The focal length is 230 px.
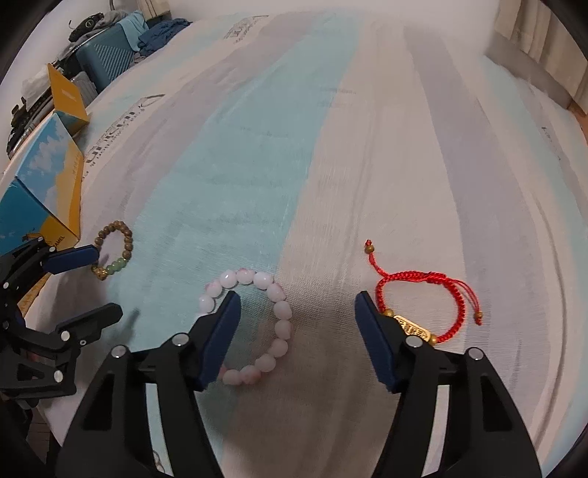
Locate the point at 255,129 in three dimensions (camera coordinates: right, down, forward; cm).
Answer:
(-5.0, -12.5, 23.2)

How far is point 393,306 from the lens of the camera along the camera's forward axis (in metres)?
0.136

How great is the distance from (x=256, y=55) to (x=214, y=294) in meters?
0.499

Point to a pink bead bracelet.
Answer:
[279, 309]

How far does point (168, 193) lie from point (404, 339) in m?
0.220

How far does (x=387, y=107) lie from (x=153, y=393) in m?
0.403

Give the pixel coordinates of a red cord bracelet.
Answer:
(404,276)

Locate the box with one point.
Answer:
(44,184)

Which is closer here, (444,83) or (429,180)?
(429,180)

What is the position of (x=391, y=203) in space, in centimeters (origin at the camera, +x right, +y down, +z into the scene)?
(7.7, -3.0, 17.8)

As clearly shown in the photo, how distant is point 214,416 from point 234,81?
17.15 inches

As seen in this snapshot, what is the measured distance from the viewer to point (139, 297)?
0.468 ft

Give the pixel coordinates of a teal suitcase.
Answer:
(107, 55)

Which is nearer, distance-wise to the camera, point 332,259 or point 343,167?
point 332,259

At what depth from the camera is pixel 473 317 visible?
125 mm

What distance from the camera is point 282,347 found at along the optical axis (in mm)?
125

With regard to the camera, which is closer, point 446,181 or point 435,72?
point 446,181

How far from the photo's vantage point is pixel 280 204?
0.179 m

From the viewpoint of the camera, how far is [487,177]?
0.199 meters

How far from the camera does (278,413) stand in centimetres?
10.8

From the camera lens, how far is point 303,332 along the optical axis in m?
0.131
